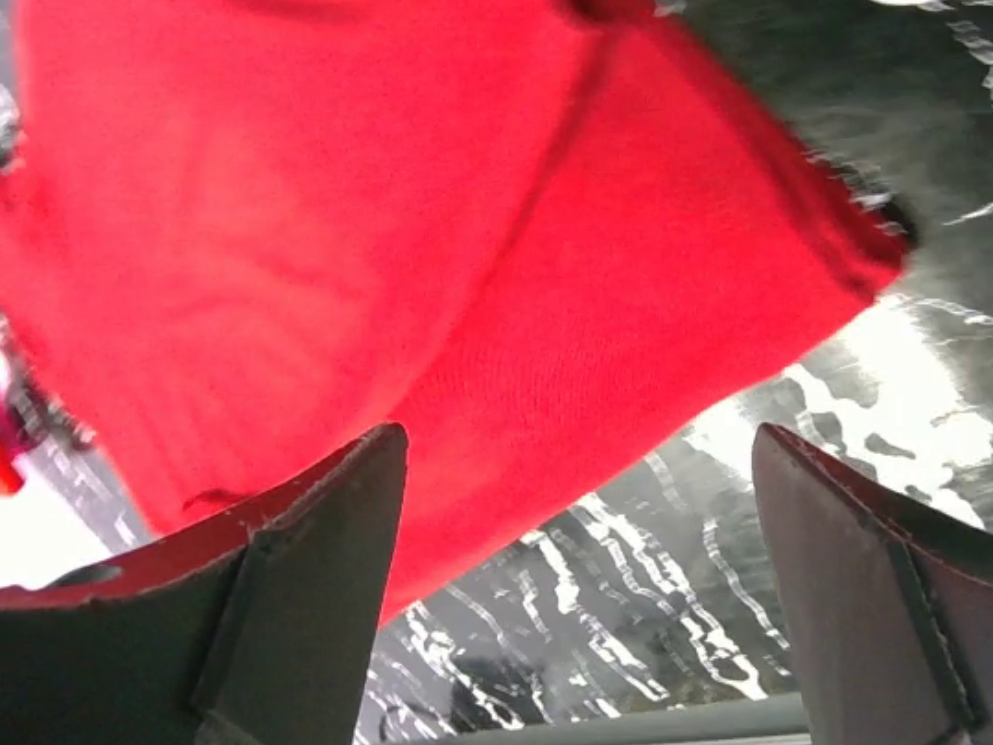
the red cloth at (376,161) along-axis distance ahead of gripper (centimeters): 15.1
the red cloth at (376,161) lateral side relative to the gripper: left
